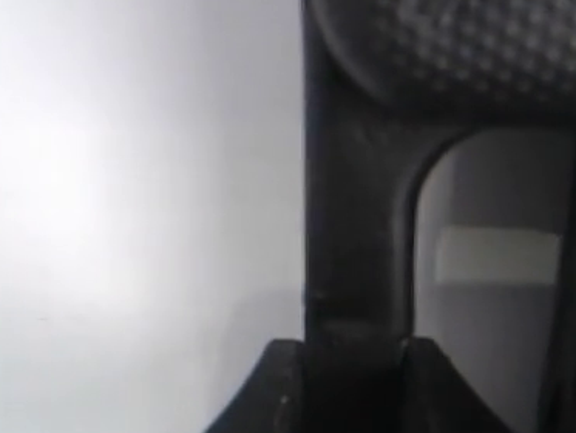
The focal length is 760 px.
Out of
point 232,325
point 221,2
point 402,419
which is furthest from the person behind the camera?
point 232,325

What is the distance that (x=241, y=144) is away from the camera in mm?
133

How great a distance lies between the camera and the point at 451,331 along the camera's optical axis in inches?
5.56

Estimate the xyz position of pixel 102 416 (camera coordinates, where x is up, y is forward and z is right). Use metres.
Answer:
(-0.040, 0.155, -0.037)

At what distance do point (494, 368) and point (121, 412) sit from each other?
7.4 centimetres

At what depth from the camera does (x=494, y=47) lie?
7.8 centimetres

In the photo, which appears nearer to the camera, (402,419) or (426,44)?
(426,44)

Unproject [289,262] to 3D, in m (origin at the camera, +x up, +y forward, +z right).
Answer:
(-0.008, 0.139, 0.000)

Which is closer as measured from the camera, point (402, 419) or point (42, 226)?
point (402, 419)

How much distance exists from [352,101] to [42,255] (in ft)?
0.250

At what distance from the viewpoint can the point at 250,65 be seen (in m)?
0.128

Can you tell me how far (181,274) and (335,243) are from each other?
51mm

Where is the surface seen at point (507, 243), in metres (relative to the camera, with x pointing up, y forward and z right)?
(-0.005, 0.134, 0.039)

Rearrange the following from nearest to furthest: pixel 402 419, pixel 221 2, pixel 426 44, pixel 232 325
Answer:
1. pixel 426 44
2. pixel 402 419
3. pixel 221 2
4. pixel 232 325

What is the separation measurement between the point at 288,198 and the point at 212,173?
1.4cm

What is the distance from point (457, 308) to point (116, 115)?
7.0 centimetres

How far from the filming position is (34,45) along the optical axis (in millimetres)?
130

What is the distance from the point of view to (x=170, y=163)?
5.32 inches

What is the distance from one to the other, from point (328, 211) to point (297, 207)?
38mm

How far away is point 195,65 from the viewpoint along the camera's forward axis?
12.9cm

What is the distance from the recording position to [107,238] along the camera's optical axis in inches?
5.57

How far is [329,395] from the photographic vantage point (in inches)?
4.18
